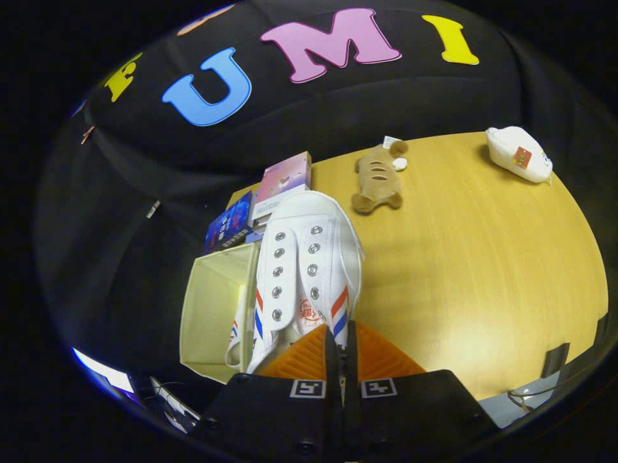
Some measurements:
what depth is point 450,122 at
(Unit: millimeters)
~534 millimeters
What is the Euclidean distance between point 353,199 and point 397,359 in millimeters?
~421 millimeters
What is the depth value of point 409,90 in millimeters?
~473 millimeters
depth from camera for point 353,199
(Unit: millimeters)
~465 millimeters
